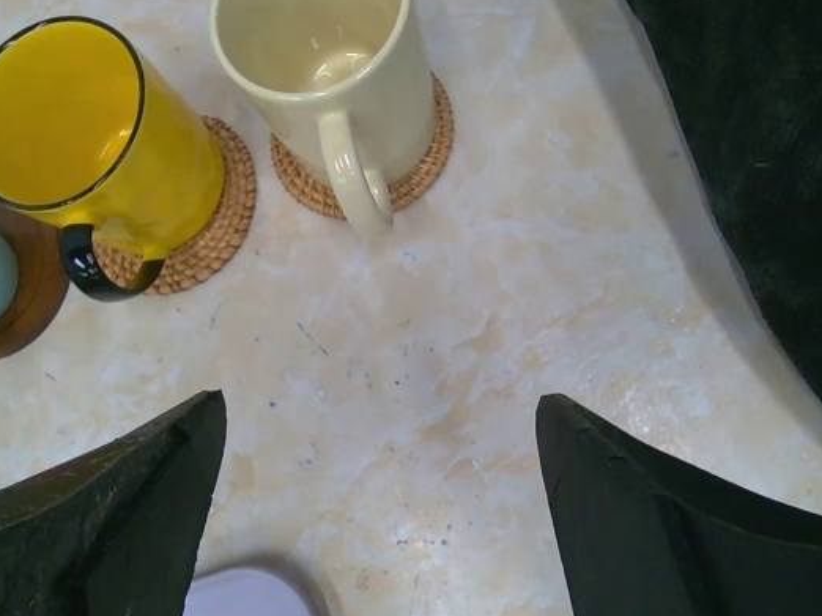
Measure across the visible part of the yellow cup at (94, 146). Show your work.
True size ≈ 8.0 cm
Opposite edges: (24, 212), (165, 81)
Apparent size = sqrt((165 - 24)^2 + (212 - 81)^2) = 192 px
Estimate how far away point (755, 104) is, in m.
0.21
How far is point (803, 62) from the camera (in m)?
0.19
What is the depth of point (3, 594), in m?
0.06
